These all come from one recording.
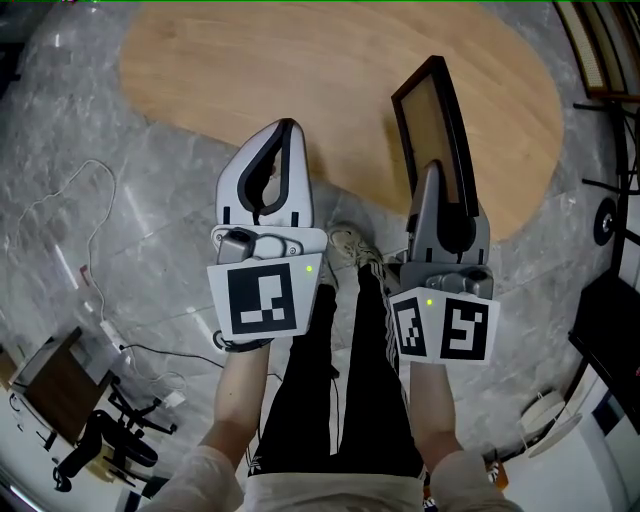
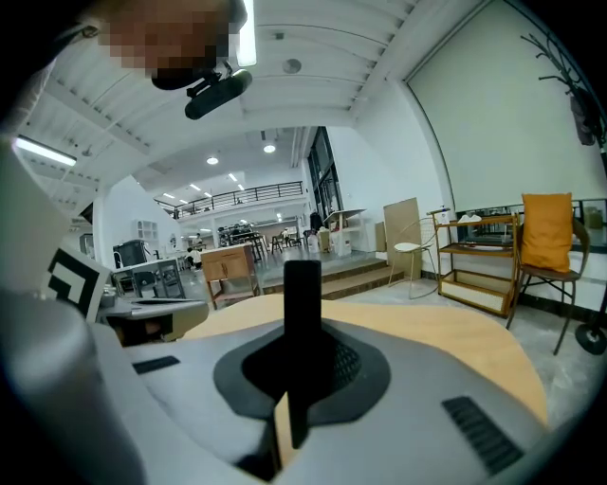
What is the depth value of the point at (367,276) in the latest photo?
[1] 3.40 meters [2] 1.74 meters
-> 2
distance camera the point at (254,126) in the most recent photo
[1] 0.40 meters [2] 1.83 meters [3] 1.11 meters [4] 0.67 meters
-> 2
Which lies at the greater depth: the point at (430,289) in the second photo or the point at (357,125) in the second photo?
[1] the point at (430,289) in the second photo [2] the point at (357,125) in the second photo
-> 2
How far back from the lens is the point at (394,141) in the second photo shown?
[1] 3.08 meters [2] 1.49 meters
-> 2
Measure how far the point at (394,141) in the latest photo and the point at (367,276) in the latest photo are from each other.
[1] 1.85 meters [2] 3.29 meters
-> 1
